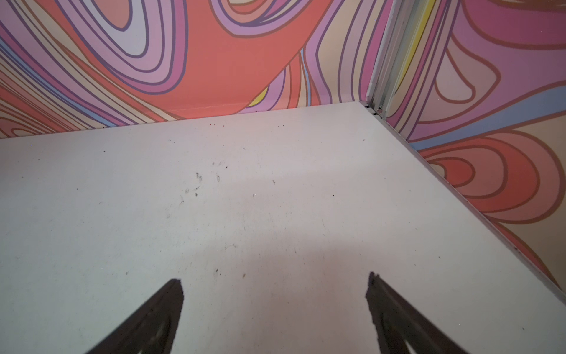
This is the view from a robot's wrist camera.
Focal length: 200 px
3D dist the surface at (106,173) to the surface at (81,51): 21 centimetres.
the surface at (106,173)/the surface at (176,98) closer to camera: The surface at (106,173).
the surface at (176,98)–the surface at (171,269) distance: 31 centimetres.
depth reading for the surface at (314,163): 27 centimetres.
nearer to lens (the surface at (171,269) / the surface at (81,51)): The surface at (171,269).
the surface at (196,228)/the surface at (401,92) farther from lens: The surface at (401,92).
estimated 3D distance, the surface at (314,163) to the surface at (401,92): 26 centimetres.
